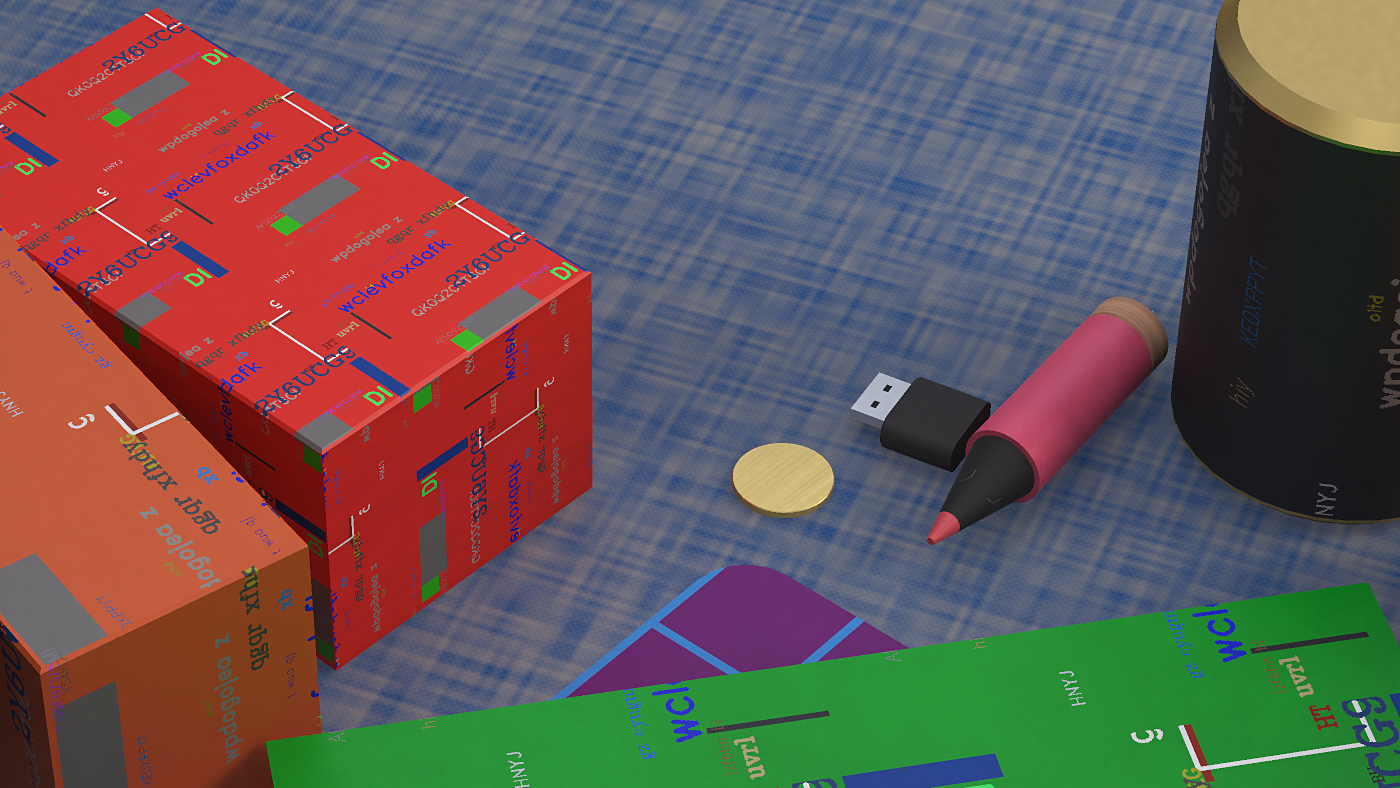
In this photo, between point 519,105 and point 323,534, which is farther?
point 519,105

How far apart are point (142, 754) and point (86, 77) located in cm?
18.5

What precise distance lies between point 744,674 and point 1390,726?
0.420 feet

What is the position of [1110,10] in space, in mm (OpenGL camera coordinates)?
(104, 97, -1012)

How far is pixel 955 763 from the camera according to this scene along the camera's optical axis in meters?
0.780

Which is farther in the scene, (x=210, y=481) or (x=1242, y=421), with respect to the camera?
(x=1242, y=421)

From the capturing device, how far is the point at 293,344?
0.816 m

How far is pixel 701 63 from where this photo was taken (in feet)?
3.258

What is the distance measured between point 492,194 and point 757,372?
89mm

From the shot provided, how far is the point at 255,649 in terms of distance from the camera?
766 millimetres

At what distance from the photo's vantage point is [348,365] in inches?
31.95

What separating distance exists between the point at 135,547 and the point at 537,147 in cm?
23.8

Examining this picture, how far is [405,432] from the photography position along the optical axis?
811 millimetres

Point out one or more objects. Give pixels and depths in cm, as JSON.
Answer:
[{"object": "plug", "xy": [921, 418], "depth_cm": 88.3}, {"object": "coin", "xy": [783, 480], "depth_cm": 87.7}]

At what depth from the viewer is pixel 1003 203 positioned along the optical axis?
0.953 meters

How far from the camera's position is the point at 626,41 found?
100.0 centimetres

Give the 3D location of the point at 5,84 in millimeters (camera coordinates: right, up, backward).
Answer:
(-171, 76, -983)

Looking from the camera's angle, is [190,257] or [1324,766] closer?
[1324,766]
